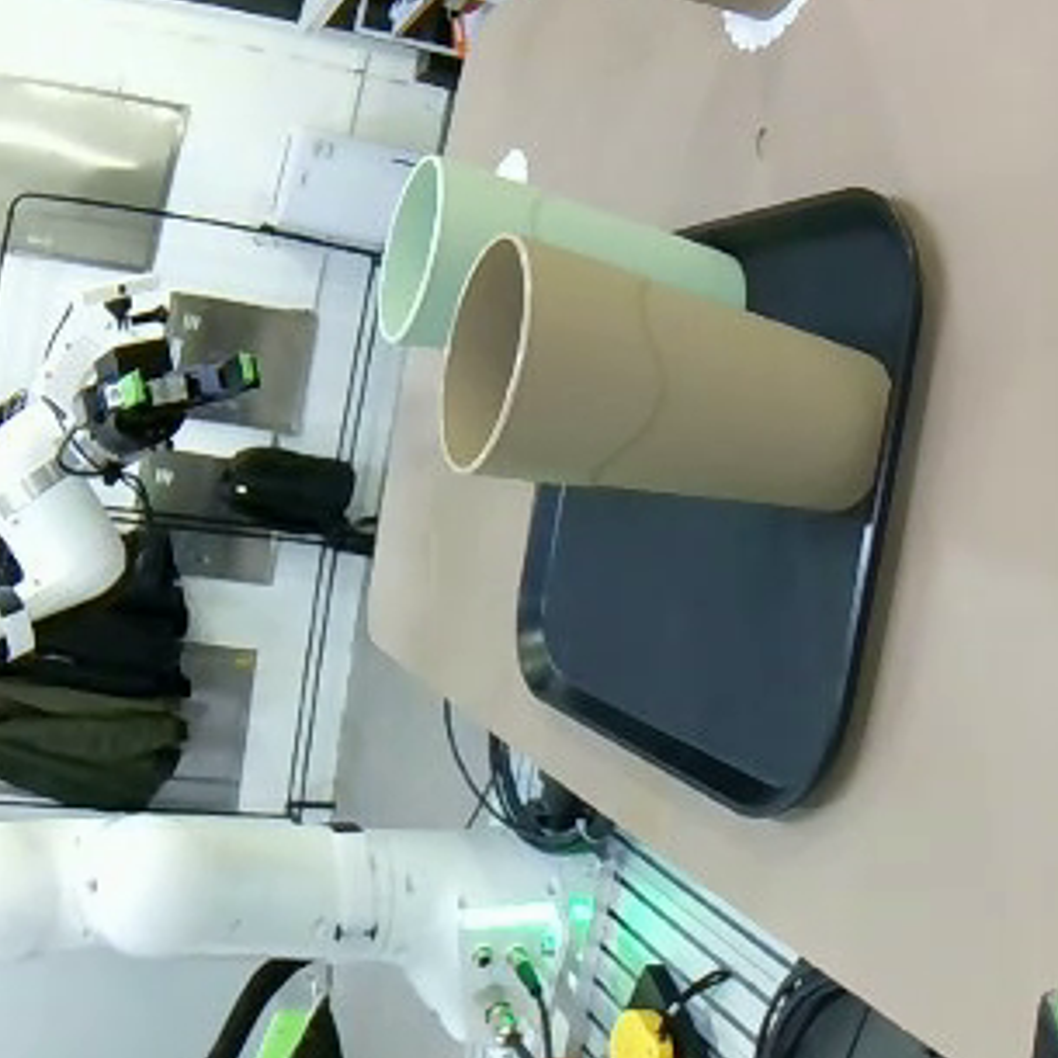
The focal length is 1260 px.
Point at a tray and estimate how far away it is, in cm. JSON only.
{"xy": [695, 626], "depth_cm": 59.7}
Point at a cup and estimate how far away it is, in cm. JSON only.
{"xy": [594, 372], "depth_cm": 40.2}
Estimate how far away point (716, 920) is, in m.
0.831
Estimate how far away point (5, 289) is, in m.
3.612
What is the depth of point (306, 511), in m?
3.879
